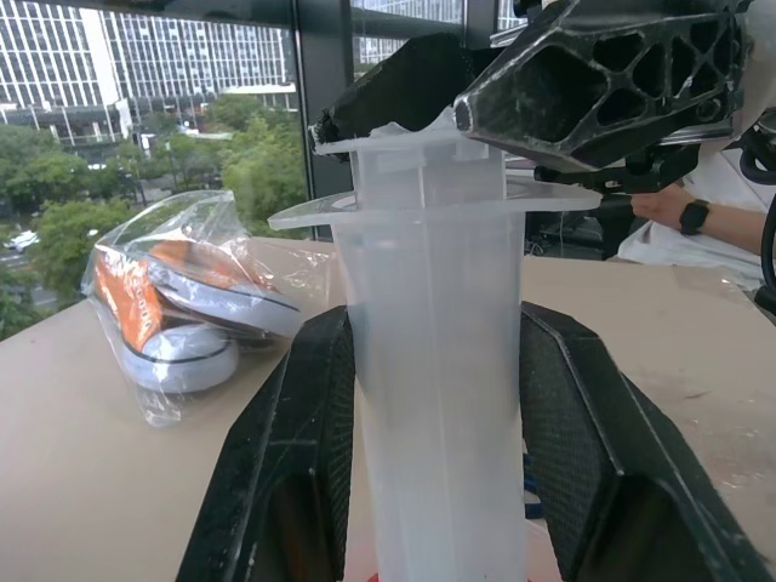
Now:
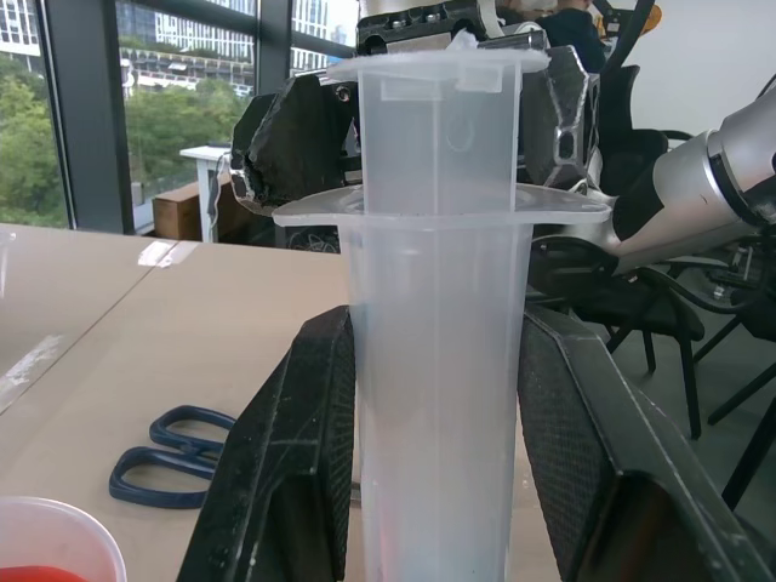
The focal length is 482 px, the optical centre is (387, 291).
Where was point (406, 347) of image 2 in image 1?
moved
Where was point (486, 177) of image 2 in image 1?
moved
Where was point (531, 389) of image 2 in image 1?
on the gripper
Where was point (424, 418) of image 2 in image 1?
moved
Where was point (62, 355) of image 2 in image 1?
hidden
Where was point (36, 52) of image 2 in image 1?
[288, 89]
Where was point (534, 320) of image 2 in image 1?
on the gripper
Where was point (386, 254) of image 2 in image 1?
moved
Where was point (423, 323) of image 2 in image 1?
moved
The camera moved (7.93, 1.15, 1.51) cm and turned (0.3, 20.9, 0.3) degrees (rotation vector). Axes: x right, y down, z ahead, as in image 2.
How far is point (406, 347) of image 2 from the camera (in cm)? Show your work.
In image 1: it moved, so can't triangulate
Estimated depth: about 9.0 cm
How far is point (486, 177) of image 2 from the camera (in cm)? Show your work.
In image 1: it moved, so can't triangulate
Estimated depth: about 8.2 cm
